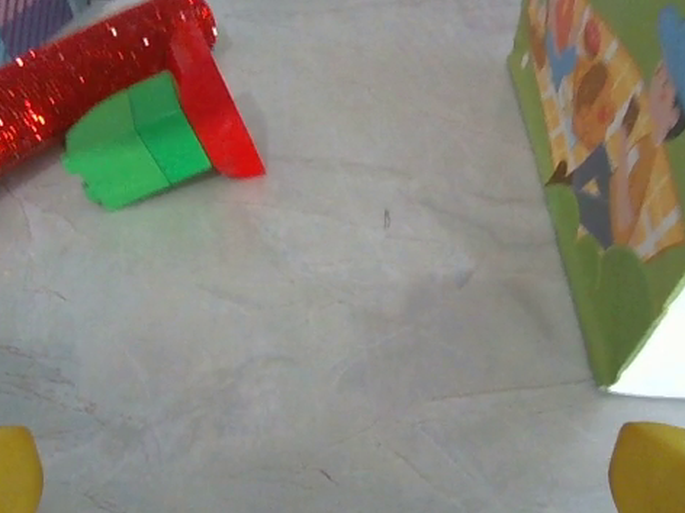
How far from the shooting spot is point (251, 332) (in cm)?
19.6

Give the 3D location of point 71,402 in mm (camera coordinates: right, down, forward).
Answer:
(-85, 46, 176)

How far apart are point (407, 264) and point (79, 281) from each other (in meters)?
0.12

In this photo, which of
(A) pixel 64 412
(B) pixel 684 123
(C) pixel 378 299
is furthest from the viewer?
(C) pixel 378 299

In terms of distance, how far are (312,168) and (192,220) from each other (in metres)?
0.06

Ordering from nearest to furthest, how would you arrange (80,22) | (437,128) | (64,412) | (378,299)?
(64,412) < (378,299) < (437,128) < (80,22)

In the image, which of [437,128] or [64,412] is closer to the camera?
[64,412]

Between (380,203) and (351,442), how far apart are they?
0.348ft

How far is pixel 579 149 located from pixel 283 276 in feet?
0.39

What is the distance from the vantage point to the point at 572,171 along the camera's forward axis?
0.721ft

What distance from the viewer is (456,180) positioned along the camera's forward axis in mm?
251

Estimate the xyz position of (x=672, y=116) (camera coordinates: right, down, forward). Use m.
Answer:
(0.086, -0.037, 0.150)

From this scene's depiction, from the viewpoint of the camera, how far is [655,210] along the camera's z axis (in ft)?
0.51

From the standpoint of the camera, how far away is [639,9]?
0.17 m

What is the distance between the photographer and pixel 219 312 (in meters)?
0.20

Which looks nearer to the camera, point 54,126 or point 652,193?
point 652,193

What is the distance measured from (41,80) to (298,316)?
158mm

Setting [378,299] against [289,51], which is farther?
[289,51]

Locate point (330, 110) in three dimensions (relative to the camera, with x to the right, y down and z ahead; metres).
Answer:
(-0.006, -0.075, 0.290)

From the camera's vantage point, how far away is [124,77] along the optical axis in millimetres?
269

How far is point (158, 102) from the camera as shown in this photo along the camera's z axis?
0.22 meters

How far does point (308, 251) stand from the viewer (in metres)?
0.22

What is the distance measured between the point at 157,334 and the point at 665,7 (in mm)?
182
